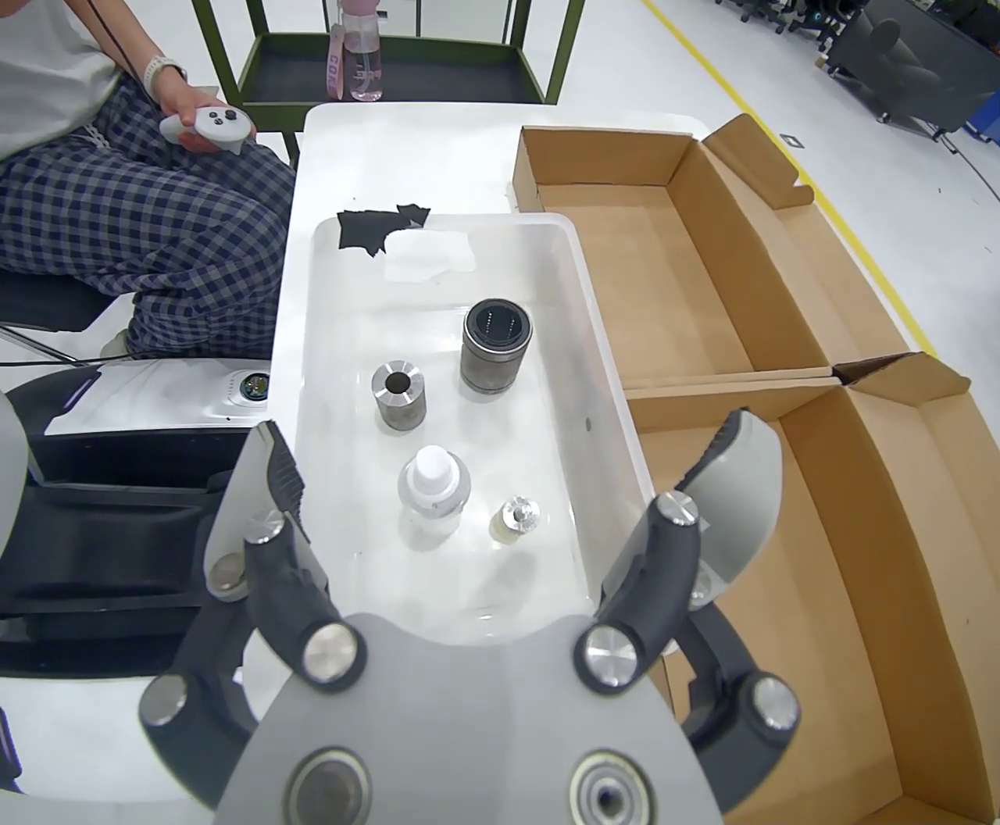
How far does the grey sleeve lie from the point of view of this shot?
Answer:
27.0 centimeters
How long is the dark bearing please?
Answer:
8.1 centimeters
what is distance between the grey sleeve @ (400,395) and the dark bearing @ (496,347)
Answer:
7.7 centimeters
How wide is the dark bearing, for grasping purposes?
Answer:
4.7 centimeters
